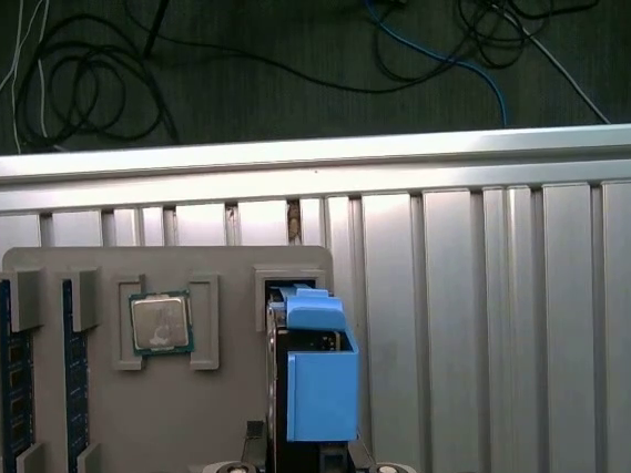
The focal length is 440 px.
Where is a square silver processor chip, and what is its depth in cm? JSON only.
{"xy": [161, 316], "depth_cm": 26.3}
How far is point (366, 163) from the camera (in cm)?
28.3
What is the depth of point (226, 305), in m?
0.274
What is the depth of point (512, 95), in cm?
112.0
